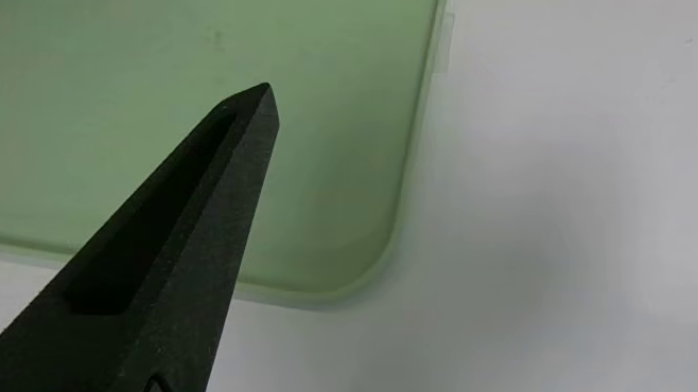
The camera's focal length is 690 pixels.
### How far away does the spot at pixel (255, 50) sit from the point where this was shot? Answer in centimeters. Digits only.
33.3

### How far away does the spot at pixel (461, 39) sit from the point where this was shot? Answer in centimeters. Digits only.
31.1

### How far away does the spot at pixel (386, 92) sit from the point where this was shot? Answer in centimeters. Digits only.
31.1

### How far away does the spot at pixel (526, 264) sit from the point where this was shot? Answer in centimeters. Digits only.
27.6

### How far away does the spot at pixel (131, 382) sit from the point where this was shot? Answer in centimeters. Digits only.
7.3

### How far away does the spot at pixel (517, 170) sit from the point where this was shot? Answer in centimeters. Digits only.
28.8

